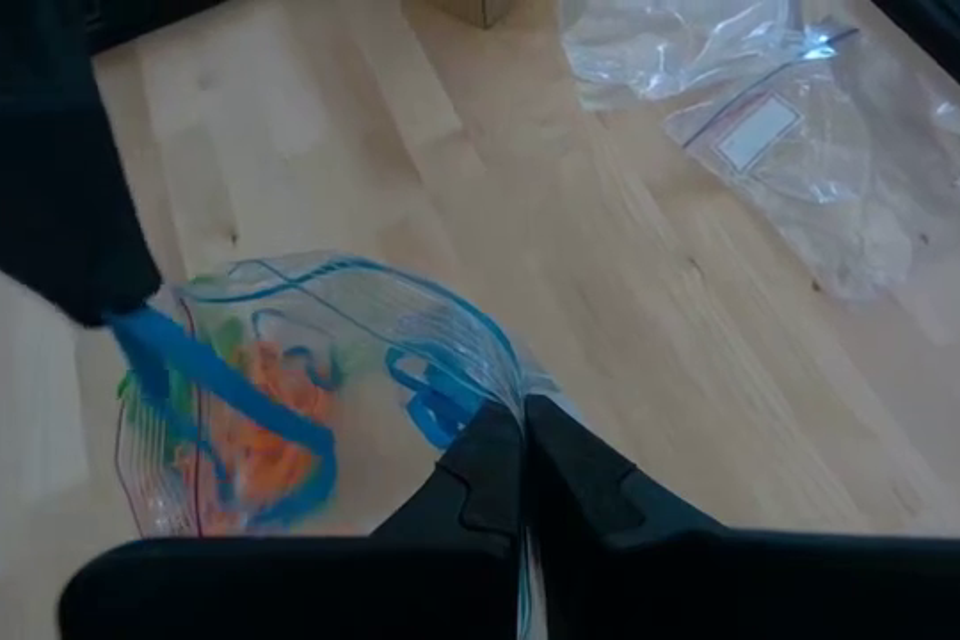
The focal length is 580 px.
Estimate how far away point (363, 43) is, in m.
0.450
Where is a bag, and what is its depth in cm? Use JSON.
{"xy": [870, 168], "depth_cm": 34.8}
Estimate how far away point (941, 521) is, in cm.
27.6
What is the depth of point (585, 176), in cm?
37.5
